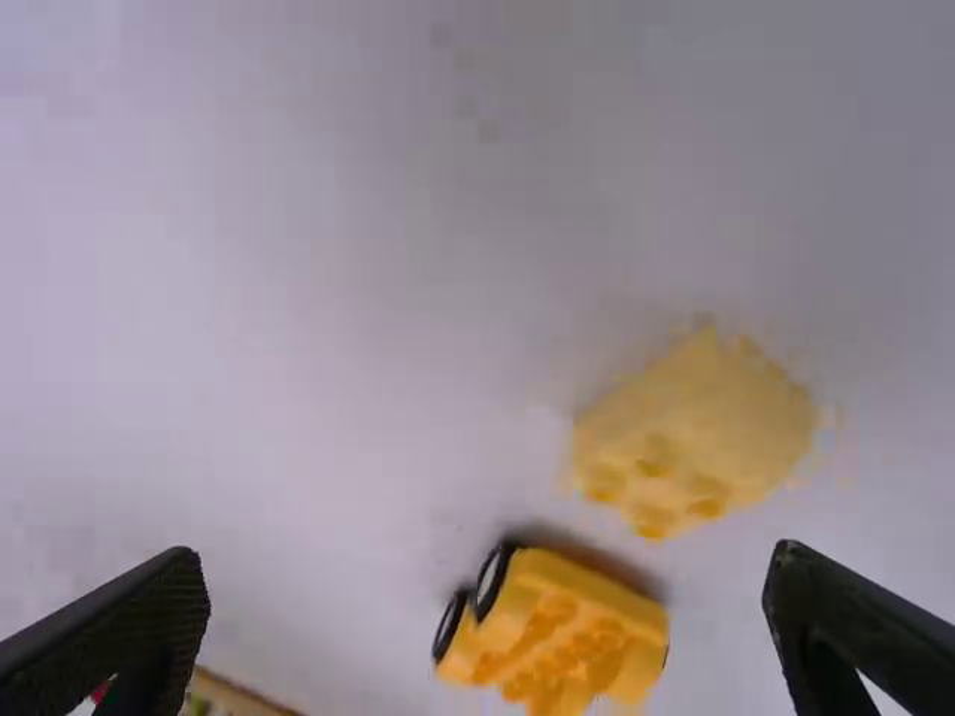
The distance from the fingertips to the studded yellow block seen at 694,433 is 0.06m.
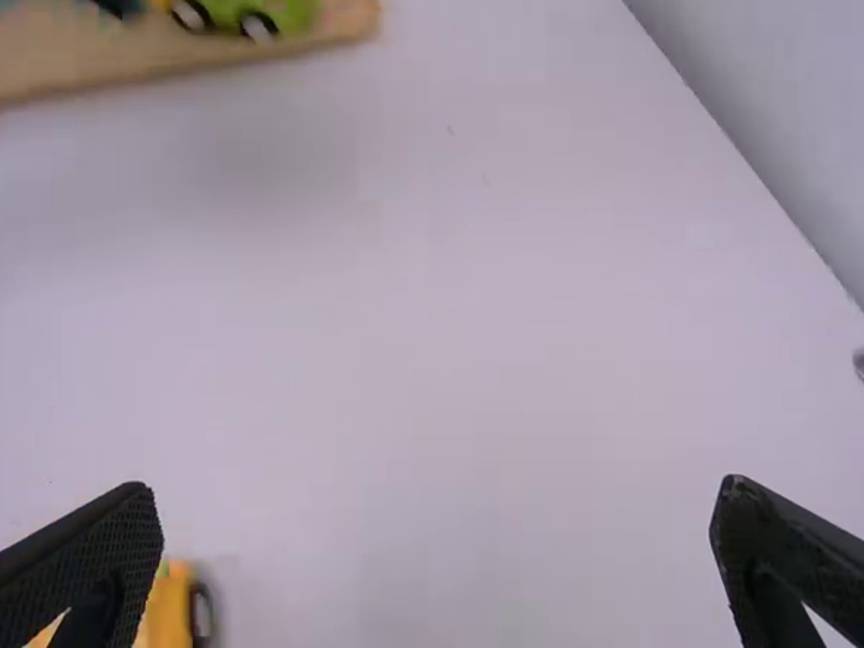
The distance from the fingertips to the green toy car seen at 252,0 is 0.38m.
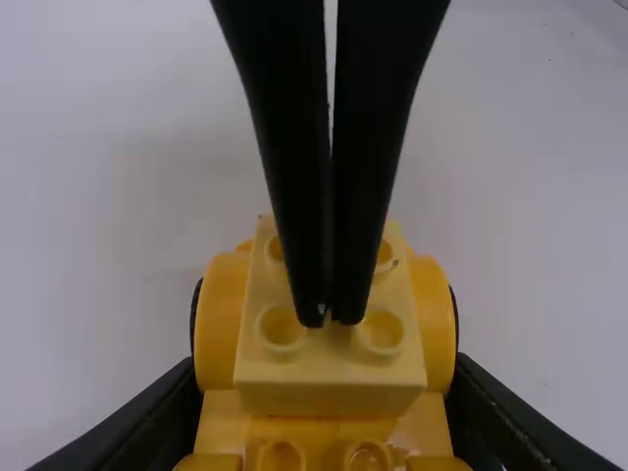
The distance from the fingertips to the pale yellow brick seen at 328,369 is 0.04m.
